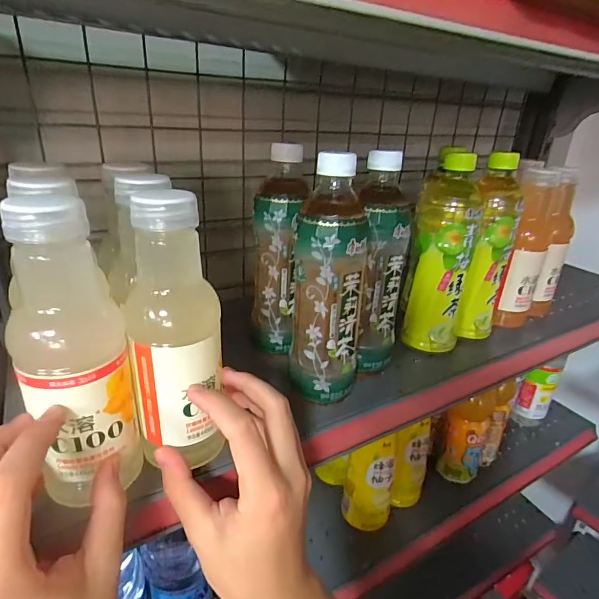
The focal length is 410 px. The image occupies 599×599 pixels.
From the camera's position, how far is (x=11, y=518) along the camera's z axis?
193 mm

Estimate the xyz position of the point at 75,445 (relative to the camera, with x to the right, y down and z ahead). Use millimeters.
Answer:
(-139, 91, 253)

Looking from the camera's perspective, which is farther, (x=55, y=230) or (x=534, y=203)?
(x=534, y=203)

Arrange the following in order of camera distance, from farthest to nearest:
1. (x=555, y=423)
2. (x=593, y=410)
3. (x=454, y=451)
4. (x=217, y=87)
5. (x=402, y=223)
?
(x=593, y=410)
(x=555, y=423)
(x=454, y=451)
(x=217, y=87)
(x=402, y=223)

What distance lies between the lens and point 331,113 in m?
0.56

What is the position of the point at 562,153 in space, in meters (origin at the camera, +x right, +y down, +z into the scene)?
(0.644, -0.357, 0.997)

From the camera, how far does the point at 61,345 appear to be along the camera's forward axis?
23.9 centimetres

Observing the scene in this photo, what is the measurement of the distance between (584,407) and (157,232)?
142.7 centimetres

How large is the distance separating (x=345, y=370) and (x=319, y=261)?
0.11 metres

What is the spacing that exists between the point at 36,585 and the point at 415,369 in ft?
1.24

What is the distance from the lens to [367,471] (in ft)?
1.74

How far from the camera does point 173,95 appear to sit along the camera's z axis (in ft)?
1.74

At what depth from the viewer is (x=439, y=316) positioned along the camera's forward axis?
45.6 cm

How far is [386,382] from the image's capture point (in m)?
0.42

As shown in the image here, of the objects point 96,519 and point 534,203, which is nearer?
point 96,519

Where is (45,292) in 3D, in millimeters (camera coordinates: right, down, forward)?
(-143, -4, 230)

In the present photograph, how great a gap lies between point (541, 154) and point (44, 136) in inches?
32.98

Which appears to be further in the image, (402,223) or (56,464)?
(402,223)

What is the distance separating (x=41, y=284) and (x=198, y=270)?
9.0 centimetres

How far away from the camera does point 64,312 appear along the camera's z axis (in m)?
0.24

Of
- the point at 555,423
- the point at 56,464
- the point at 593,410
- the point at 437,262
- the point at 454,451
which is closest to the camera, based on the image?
the point at 56,464

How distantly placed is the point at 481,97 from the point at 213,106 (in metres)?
0.44

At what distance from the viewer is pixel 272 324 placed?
1.419ft
